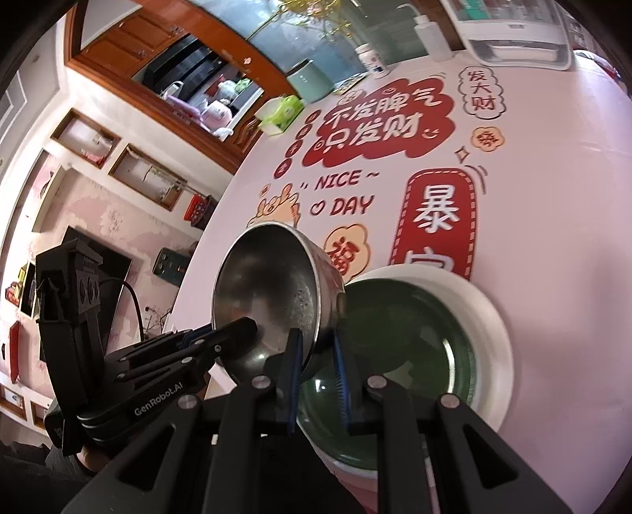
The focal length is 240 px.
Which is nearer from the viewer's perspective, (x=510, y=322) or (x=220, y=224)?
(x=510, y=322)

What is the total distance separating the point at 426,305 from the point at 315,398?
14.0 centimetres

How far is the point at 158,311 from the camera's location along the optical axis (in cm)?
160.4

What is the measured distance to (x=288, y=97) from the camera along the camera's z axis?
0.624m

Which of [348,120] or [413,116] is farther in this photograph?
[348,120]

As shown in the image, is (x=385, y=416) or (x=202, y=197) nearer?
(x=385, y=416)

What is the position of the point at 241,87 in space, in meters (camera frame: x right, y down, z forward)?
(-0.584, -1.424, 1.385)

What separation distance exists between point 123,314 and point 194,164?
1273 mm

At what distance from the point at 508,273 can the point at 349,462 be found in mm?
227

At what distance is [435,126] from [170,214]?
180.0 centimetres

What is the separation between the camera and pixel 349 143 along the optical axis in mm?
408

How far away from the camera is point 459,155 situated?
0.825ft

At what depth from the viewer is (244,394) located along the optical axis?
0.071 m

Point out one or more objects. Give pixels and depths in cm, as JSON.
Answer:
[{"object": "green bowl", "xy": [415, 328], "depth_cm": 18.6}]

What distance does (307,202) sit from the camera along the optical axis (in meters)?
0.408

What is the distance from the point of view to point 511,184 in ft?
0.635

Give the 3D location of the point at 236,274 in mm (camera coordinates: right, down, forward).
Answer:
(-64, 1, 184)

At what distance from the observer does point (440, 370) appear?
6.31 inches
